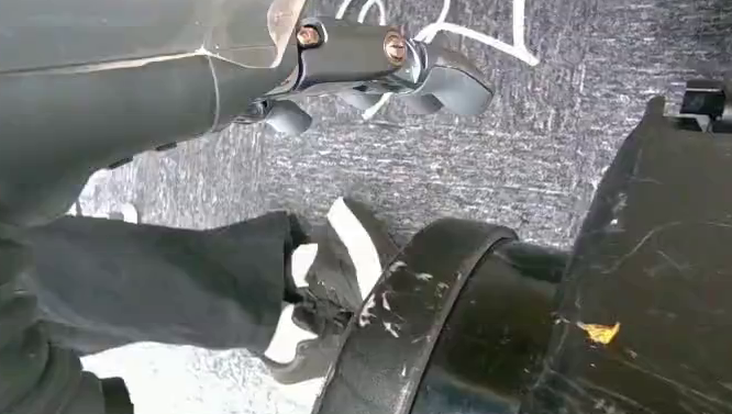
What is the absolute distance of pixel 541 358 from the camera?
7.9cm

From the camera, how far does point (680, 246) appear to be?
0.307ft

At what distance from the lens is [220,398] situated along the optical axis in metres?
1.064

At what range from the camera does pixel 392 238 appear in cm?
76.4

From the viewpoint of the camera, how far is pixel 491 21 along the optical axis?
0.698 m

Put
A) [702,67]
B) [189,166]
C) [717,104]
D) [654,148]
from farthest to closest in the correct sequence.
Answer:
1. [189,166]
2. [702,67]
3. [717,104]
4. [654,148]

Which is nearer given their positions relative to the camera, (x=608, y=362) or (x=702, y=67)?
(x=608, y=362)

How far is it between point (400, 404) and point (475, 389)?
14mm

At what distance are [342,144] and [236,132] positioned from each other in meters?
0.274

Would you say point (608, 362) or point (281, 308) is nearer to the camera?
point (608, 362)

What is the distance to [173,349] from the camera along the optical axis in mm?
1154

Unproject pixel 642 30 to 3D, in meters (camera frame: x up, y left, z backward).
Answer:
(0.226, -0.353, -0.600)

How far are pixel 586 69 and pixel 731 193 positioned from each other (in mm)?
592

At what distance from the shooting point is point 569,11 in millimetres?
646

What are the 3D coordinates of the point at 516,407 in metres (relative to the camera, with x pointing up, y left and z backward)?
(-0.035, -0.026, -0.079)

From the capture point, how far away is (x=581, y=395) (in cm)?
6.8

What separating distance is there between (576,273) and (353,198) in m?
0.745

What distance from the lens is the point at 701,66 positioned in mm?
566

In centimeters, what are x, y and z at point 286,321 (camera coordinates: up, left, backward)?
(-18.1, 12.5, -73.6)

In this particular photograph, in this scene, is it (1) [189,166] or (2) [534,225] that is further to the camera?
(1) [189,166]

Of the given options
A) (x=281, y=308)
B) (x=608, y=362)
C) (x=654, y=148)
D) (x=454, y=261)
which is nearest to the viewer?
(x=608, y=362)

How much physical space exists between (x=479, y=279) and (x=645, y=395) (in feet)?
0.134

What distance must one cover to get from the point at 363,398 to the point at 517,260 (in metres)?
0.048
